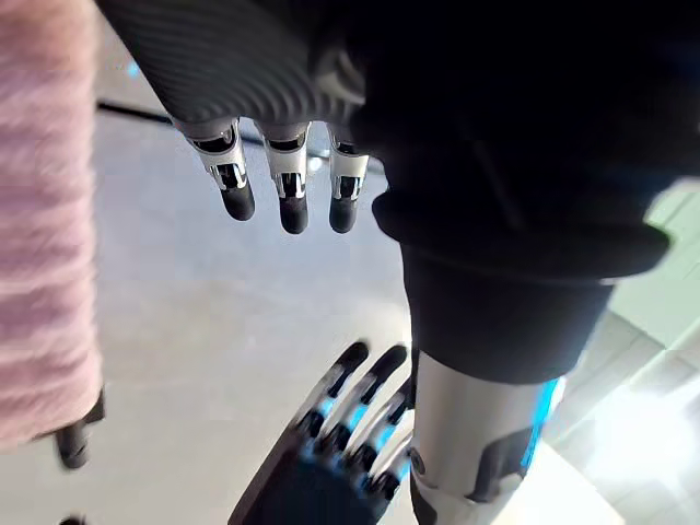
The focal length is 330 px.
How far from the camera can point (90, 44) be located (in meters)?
0.093

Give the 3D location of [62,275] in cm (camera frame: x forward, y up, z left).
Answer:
(11.6, -0.1, 10.3)

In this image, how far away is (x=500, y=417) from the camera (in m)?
0.061

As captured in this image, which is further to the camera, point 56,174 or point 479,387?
point 56,174

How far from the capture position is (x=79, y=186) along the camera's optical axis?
106 millimetres

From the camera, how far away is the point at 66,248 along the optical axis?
0.112m

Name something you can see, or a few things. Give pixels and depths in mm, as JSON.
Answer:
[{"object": "towel", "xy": [43, 218], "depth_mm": 103}]

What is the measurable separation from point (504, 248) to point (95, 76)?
16.9 centimetres

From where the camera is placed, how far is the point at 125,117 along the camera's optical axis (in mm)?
146

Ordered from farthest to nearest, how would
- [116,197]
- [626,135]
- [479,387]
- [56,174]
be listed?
[116,197] > [56,174] > [479,387] > [626,135]

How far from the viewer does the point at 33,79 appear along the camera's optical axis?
0.083 metres

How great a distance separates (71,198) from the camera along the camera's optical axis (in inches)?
4.15

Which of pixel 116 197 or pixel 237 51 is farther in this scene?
pixel 116 197

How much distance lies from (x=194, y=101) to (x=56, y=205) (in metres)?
0.072

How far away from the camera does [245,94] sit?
0.212ft

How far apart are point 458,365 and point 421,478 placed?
3.8 centimetres

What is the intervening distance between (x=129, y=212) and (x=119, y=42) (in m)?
0.077

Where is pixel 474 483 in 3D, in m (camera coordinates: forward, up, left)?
(0.073, -0.046, -0.025)
